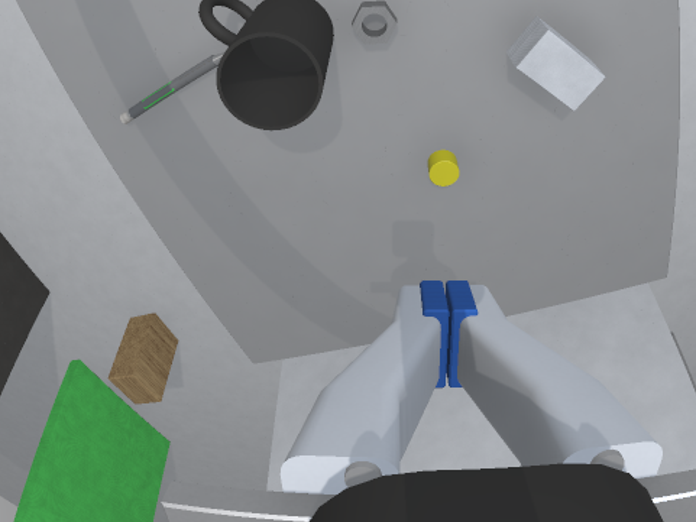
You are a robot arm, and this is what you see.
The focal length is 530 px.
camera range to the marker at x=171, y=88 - 44.7 cm.
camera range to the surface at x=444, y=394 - 72.7 cm.
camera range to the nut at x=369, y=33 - 40.7 cm.
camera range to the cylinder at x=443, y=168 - 48.4 cm.
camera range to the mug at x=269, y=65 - 43.8 cm.
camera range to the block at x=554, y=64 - 38.6 cm.
